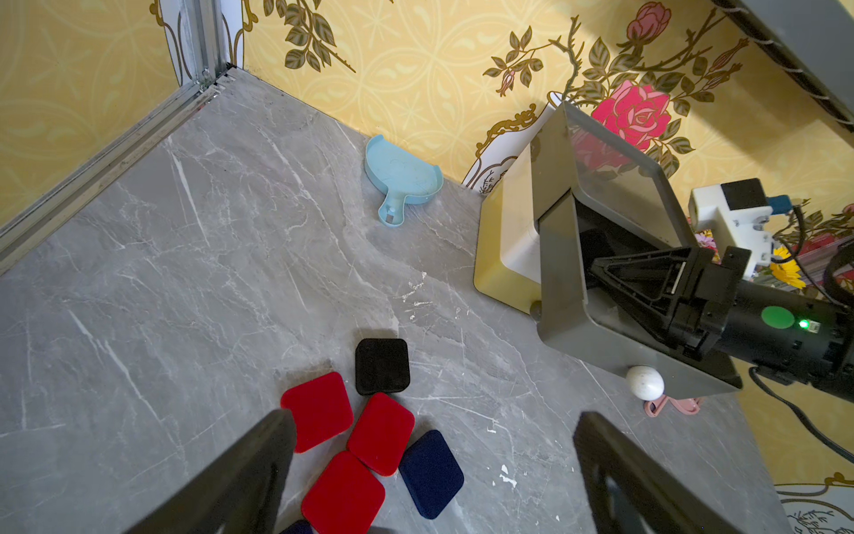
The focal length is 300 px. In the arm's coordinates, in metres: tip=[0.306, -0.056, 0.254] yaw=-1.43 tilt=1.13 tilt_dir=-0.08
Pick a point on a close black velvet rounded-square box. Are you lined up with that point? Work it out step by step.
Close black velvet rounded-square box: at (380, 354)
Where the gripper would land if lowered straight down: (318, 463)
Gap right in the image ≈ 0.046 m
Gap up in the image ≈ 0.097 m
Image right, in the arm's axes = (cos(yaw), sin(yaw)) = (cos(-1.43), sin(-1.43)) = (0.140, -0.990)
Image up, in the arm's axes = (-sin(yaw), cos(yaw)) = (0.990, 0.140)
Move = gap right × image right + gap up × image up = 0.046 × (0.140, -0.990) + 0.097 × (0.990, 0.140) = (0.102, -0.032) m
Goal = tip + move = (0.306, -0.056) + (0.102, -0.032) = (0.408, -0.088) m
Distance to move = √(0.102² + (-0.032)²) = 0.107 m
Lined up (within 0.02 m)? 0.107 ≥ 0.02, so no
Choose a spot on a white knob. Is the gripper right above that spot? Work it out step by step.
White knob: at (645, 379)
Where the gripper would land if lowered straight down: (318, 463)
Gap right in the image ≈ 0.248 m
Gap up in the image ≈ 0.057 m
Image right, in the arm's axes = (cos(yaw), sin(yaw)) = (cos(-1.43), sin(-1.43)) = (0.140, -0.990)
Image up, in the arm's axes = (-sin(yaw), cos(yaw)) = (0.990, 0.140)
Move = gap right × image right + gap up × image up = 0.248 × (0.140, -0.990) + 0.057 × (0.990, 0.140) = (0.091, -0.238) m
Goal = tip + move = (0.306, -0.056) + (0.091, -0.238) = (0.397, -0.294) m
Distance to move = √(0.091² + (-0.238)²) = 0.255 m
Lined up (within 0.02 m)? 0.255 ≥ 0.02, so no
